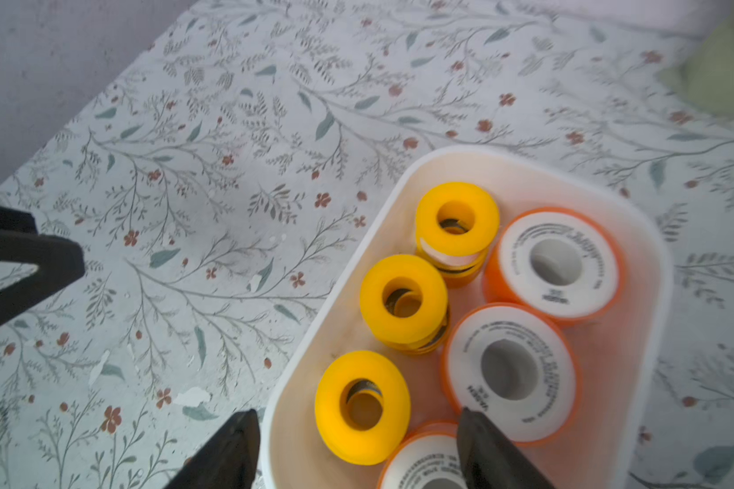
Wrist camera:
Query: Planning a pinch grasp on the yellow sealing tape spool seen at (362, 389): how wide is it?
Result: around 5.8 cm
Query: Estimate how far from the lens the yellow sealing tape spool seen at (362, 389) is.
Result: around 21.1 cm
